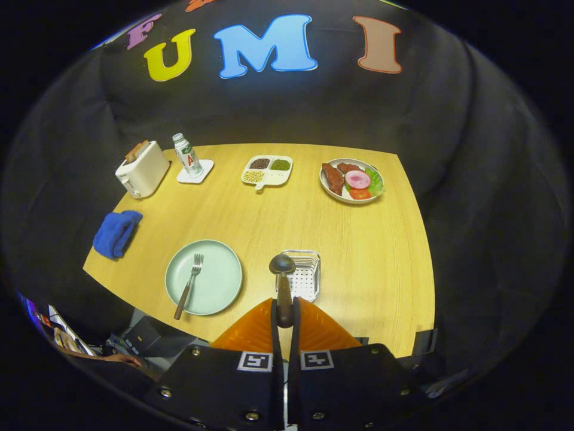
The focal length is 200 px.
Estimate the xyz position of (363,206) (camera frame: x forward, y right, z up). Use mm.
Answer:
(510, 209, 29)

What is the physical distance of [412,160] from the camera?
0.655 m

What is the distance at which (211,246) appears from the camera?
1.473ft

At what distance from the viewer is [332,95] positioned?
53.6cm

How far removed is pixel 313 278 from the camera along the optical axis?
37.7 cm

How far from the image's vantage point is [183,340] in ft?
2.420

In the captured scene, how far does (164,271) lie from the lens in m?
0.420

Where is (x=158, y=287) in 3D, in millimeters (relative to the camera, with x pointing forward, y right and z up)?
(390, -327, -206)

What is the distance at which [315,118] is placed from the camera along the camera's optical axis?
63.4 centimetres

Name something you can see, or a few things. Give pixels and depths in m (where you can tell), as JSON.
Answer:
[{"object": "blue cloth", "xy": [116, 233], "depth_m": 0.437}, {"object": "coaster", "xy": [207, 169], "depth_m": 0.682}, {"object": "wire cutlery holder", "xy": [304, 275]}, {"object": "divided snack tray", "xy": [267, 169], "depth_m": 0.633}, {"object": "fork", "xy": [189, 284], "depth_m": 0.376}, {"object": "toaster", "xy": [142, 169], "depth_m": 0.558}]

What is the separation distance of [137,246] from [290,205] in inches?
19.84

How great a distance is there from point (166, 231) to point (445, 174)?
1094 mm

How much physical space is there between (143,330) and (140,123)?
4.130 feet

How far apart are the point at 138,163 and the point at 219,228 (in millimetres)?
443

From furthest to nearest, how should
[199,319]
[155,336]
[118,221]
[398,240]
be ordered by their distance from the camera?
1. [155,336]
2. [118,221]
3. [398,240]
4. [199,319]

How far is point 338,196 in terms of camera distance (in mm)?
503

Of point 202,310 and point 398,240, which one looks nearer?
point 202,310

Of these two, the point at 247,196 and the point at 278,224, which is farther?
the point at 247,196
